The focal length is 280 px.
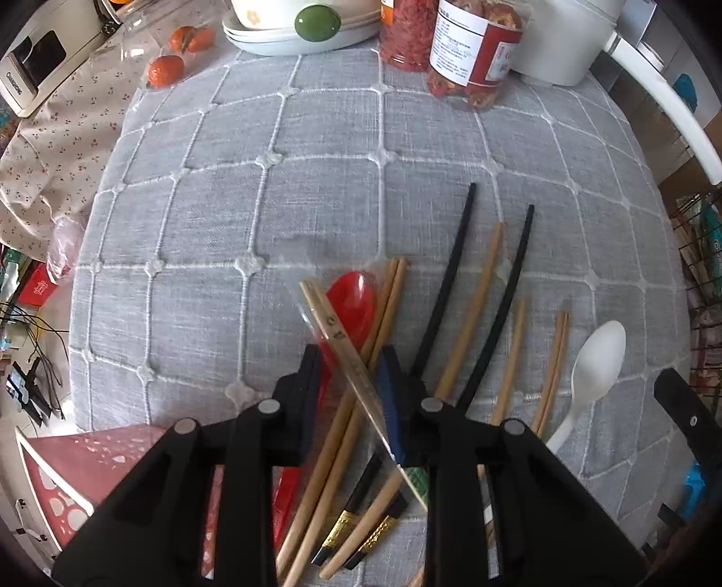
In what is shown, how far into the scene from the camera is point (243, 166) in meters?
0.158

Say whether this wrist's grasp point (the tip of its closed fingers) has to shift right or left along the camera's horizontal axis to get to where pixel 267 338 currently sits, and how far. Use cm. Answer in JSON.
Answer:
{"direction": "left", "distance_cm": 4.1}

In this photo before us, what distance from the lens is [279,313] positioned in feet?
0.451

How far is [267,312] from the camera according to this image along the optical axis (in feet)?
0.452

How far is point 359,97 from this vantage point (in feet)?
0.549

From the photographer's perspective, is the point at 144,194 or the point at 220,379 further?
the point at 144,194

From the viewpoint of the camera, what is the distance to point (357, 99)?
0.167 meters

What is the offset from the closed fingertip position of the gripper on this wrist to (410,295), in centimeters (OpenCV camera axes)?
(3.1, -2.9, 0.6)

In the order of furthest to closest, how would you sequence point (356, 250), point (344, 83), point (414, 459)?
point (344, 83) > point (356, 250) > point (414, 459)

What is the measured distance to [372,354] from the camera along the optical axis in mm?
128

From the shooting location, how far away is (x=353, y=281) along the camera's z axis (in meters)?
0.133

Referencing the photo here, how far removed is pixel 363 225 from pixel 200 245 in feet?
0.317

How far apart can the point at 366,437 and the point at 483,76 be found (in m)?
0.224

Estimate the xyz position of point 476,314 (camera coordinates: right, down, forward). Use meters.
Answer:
(0.065, 0.015, 0.130)

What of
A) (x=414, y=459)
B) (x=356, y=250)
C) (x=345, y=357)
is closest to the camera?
(x=414, y=459)

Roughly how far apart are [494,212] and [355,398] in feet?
0.420

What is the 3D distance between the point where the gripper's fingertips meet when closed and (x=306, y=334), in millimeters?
24

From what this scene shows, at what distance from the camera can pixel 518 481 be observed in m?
0.045

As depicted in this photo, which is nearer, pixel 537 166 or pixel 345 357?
pixel 345 357

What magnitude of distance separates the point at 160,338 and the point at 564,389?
24.4 centimetres

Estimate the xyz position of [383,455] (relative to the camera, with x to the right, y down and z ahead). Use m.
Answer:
(0.017, 0.085, 0.118)

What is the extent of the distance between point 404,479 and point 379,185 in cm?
15.7

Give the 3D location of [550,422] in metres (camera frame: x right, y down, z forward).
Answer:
(0.116, 0.079, 0.114)

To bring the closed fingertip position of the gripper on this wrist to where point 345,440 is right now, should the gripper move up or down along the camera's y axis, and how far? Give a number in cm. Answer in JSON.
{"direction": "down", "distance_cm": 3.9}

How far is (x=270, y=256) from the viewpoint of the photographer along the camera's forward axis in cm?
14.4

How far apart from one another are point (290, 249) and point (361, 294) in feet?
0.149

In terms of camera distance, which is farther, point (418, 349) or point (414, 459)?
point (418, 349)
